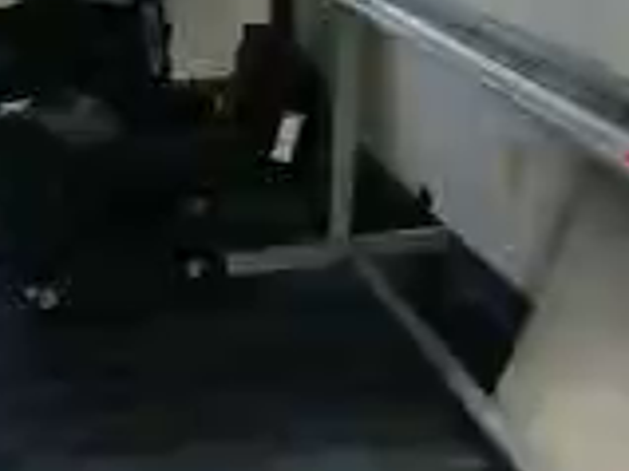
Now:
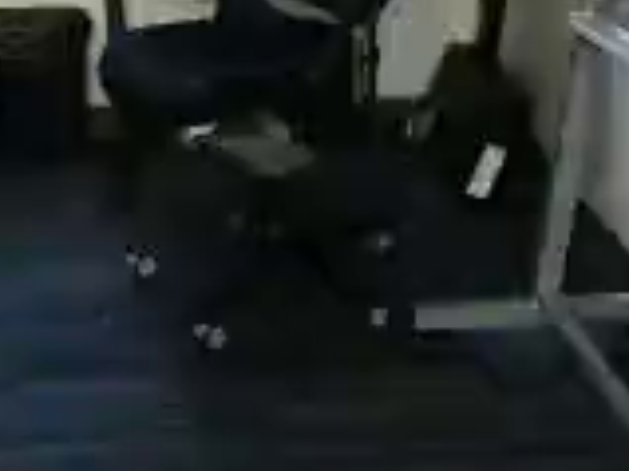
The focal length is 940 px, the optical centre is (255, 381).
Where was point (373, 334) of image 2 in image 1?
[191, 283]
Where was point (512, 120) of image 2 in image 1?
[307, 90]
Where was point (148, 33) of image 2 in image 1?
out of view
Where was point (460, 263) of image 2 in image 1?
[263, 215]
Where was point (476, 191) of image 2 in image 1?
[280, 156]
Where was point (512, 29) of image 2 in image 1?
[301, 11]
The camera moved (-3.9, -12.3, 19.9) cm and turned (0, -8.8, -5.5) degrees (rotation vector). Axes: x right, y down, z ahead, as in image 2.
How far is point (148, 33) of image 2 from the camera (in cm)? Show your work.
Same point in image 1: out of view, so can't triangulate
Depth by eye ≈ 193.3 cm
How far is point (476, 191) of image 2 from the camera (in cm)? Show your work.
Same point in image 1: (280, 156)
Lens distortion: small
With the camera's turn undone = (280, 156) rotated by (0, 8.8, 5.5) degrees = (448, 162)
Parallax in y = 162 - 191 = -29 px
Pixels from centre = 162 - 381 = -219 px
Depth = (focal length * move down - pixels from centre * move ahead) / parallax = (940 * (-12.3) - (-219) * 19.9) / (-29) = (-11562 - (-4358.1)) / (-29) = -7203.9 / (-29) = 248.4 cm
